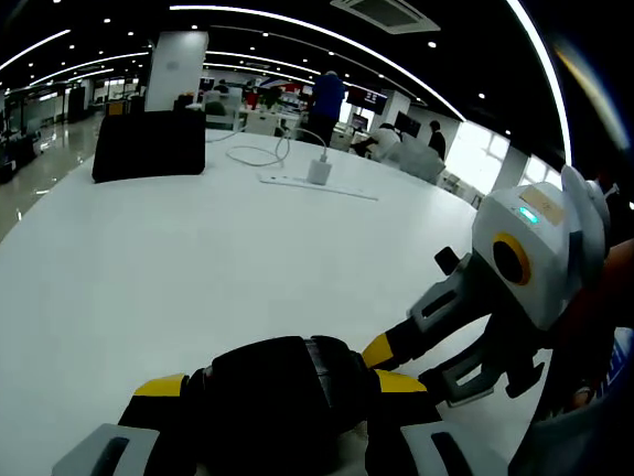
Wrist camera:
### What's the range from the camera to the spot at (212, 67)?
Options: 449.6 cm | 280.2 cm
449.6 cm

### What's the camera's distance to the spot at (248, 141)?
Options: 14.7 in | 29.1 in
29.1 in

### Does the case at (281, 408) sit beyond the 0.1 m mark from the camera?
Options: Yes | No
No

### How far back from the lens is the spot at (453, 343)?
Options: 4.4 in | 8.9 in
8.9 in

